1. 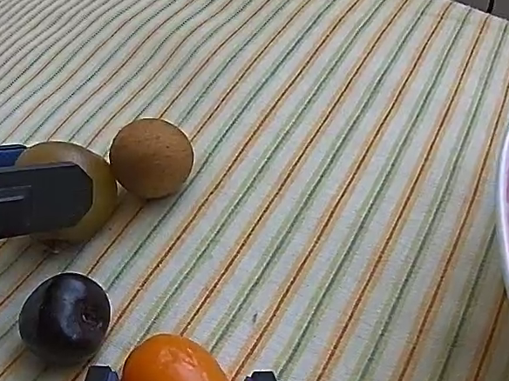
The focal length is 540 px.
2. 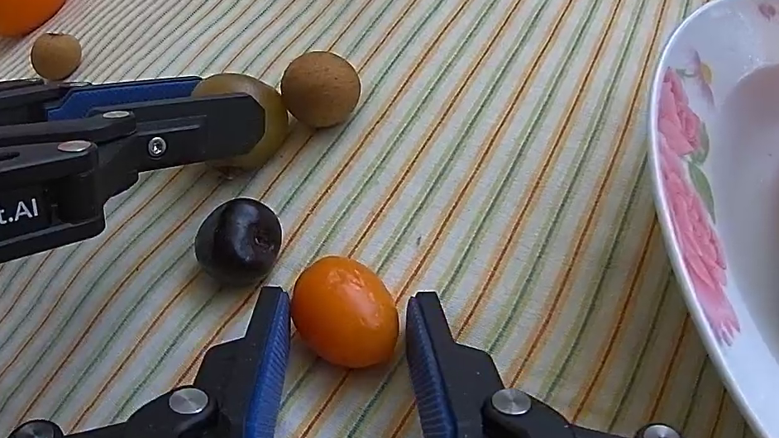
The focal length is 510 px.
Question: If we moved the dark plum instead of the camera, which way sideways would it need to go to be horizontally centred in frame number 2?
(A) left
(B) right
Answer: B

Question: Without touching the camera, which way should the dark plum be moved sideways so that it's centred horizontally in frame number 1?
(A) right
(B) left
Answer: A

